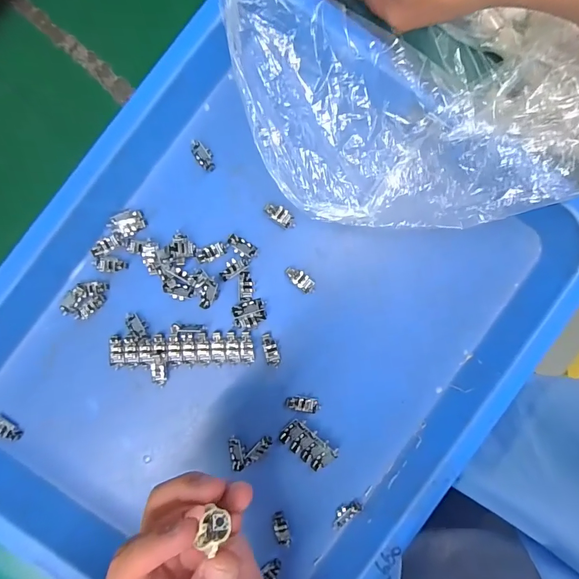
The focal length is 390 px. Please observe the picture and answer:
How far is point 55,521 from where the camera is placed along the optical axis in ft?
0.982

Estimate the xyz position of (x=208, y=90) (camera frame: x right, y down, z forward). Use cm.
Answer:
(-6.3, -15.5, 30.5)

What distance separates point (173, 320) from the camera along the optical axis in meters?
0.301

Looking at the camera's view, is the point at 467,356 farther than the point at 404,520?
Yes

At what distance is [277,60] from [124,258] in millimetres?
190

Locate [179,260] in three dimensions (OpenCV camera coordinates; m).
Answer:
(-0.082, -0.022, 0.296)

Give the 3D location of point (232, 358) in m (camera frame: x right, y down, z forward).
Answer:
(-0.043, 0.052, 0.298)

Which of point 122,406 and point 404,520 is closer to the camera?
point 404,520

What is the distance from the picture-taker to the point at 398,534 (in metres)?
0.280

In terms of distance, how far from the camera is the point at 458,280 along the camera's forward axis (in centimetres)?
31.0

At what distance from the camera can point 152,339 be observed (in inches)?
11.88

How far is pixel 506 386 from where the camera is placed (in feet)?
0.902

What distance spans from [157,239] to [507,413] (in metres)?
0.298

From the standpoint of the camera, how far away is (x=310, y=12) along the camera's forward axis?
0.275 metres

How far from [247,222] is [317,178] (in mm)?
63

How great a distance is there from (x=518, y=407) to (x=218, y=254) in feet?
0.833

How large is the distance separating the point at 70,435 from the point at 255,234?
0.215m

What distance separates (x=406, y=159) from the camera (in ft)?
0.945

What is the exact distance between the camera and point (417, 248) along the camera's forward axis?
0.311 m

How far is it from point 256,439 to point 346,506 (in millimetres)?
90
